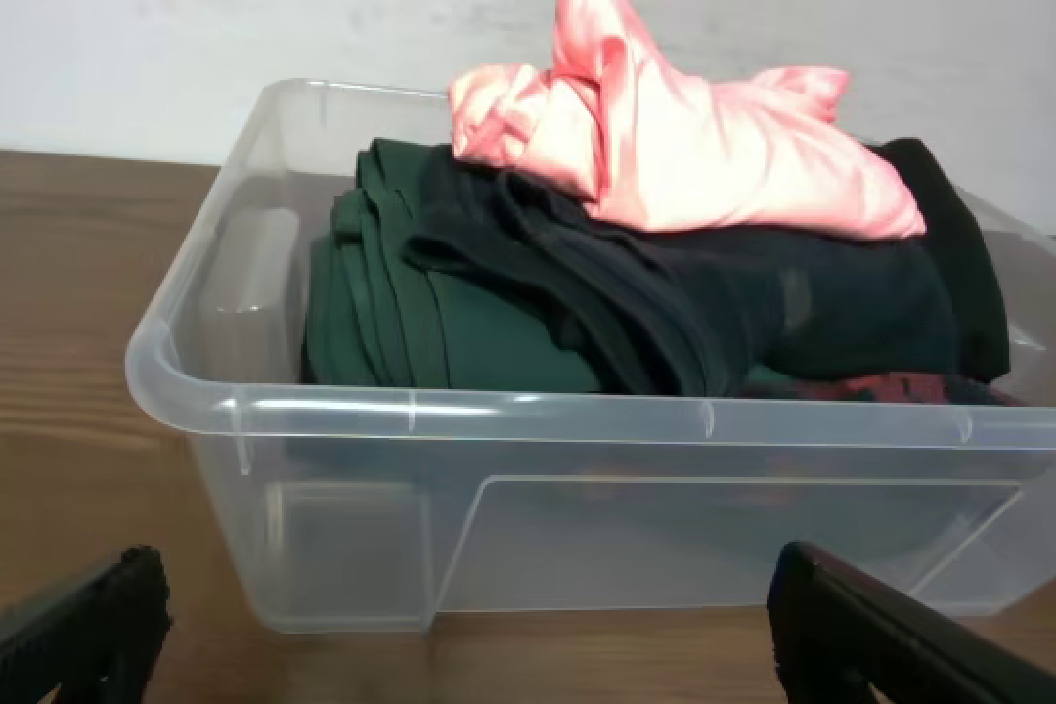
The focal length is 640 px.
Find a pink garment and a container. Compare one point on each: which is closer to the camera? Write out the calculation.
Pink garment: pixel (689, 145), depth ≈ 23.9 cm
Container: pixel (415, 511), depth ≈ 19.9 cm
Depths: 19.9 < 23.9
Closer: container
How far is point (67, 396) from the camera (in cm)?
33.6
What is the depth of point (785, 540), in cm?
23.5
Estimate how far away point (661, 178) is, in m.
0.23
